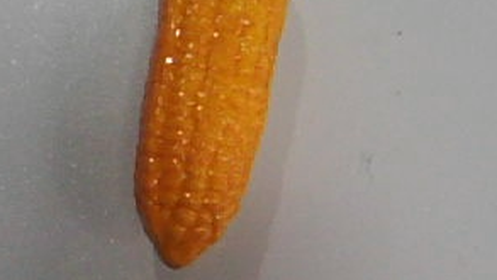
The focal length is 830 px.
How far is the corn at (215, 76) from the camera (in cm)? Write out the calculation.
True size ≈ 4.0 cm
Opposite edges: (149, 66), (268, 85)
Apparent size = √((268 − 149)² + (85 − 66)²) = 121 px
Depth = focal length × true size / apparent size = 830 × 4.0 / 121 = 27.4 cm
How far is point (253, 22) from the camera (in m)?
0.276
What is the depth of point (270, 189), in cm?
29.8
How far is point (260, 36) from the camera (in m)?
0.276
